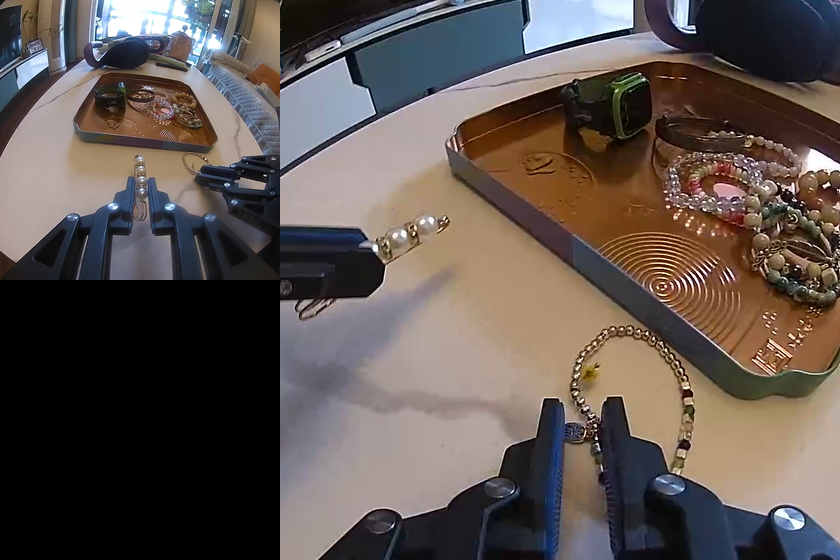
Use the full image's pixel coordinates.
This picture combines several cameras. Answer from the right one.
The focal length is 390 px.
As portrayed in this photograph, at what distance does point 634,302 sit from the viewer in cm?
14.9

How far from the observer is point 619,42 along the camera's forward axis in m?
0.441

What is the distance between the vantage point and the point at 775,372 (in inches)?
5.13

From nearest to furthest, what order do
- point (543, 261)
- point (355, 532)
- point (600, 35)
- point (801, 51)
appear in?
point (355, 532) → point (543, 261) → point (801, 51) → point (600, 35)

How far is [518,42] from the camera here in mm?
1184

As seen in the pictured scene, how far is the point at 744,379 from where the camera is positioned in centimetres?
11.8

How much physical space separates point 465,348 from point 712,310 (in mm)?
101

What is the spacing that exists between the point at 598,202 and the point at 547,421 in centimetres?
13.1

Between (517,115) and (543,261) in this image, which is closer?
(543,261)

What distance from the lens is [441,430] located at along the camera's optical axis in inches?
5.05

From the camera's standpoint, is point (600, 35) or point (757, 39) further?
point (600, 35)

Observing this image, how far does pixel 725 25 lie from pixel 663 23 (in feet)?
0.273

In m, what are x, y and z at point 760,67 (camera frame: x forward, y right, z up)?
(0.338, 0.209, 0.233)

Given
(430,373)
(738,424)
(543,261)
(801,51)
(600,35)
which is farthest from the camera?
(600,35)

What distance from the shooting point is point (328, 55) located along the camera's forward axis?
82.0 centimetres

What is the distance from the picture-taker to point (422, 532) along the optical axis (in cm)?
6.6

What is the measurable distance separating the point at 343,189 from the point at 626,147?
20.0cm

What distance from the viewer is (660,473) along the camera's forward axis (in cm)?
8.2

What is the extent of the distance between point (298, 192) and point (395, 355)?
0.212m

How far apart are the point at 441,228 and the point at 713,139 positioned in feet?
0.576

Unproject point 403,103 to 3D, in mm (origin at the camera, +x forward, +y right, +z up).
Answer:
(1058, -484, 550)

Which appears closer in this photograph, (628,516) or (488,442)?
(628,516)

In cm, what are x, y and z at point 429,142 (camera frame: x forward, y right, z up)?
(27.9, -10.1, 10.7)
